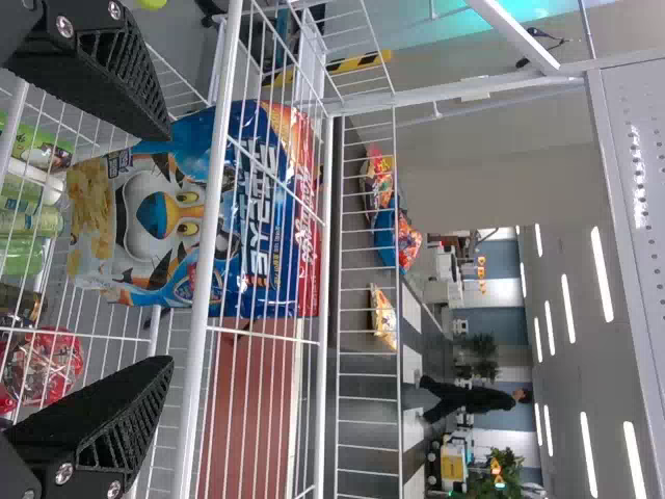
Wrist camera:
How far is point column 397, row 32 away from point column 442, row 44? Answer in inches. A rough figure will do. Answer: approx. 9 inches
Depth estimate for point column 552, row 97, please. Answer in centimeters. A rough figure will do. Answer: approx. 159 centimeters
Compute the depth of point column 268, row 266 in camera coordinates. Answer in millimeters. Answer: approx. 496 millimeters
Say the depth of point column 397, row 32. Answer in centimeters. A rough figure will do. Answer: approx. 197 centimeters
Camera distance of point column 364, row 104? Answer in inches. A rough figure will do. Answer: approx. 23 inches
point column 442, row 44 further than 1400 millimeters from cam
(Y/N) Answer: Y
